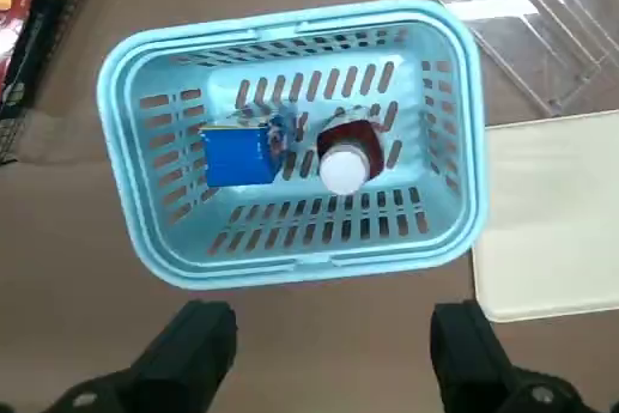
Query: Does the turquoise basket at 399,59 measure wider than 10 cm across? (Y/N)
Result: Y
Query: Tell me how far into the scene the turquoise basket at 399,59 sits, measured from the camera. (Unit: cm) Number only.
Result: 54.7
